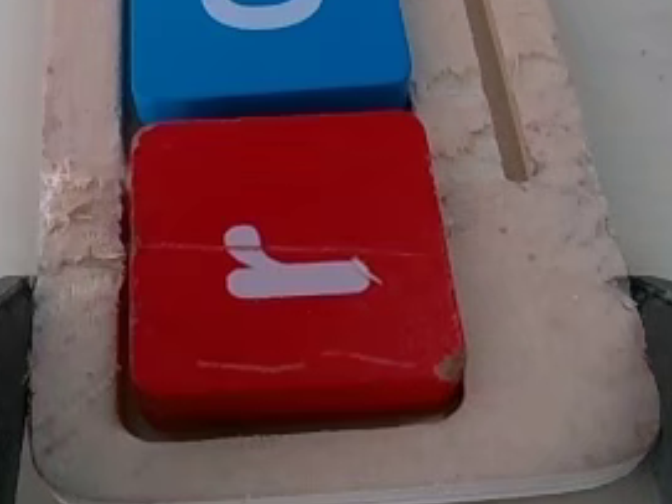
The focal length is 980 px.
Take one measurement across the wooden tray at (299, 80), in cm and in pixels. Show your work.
Actual size ≈ 5.7 cm
Edges: (45, 80), (569, 80)
Size in pixels = 569 − 45 = 524 px
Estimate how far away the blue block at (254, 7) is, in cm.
11.0
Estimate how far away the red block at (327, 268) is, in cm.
9.3
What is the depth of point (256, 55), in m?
0.102
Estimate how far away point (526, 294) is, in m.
0.094
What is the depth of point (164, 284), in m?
0.091
